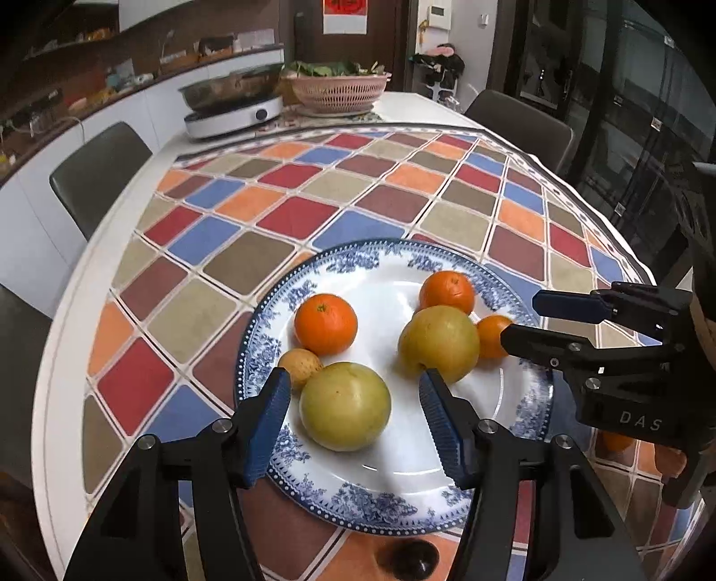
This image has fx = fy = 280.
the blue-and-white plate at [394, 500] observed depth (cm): 11.9
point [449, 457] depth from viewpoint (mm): 72
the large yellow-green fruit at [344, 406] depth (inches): 4.8
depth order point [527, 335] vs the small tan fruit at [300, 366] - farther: small tan fruit at [300, 366]
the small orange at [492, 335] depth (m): 0.164
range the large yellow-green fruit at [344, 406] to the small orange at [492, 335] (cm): 10.7
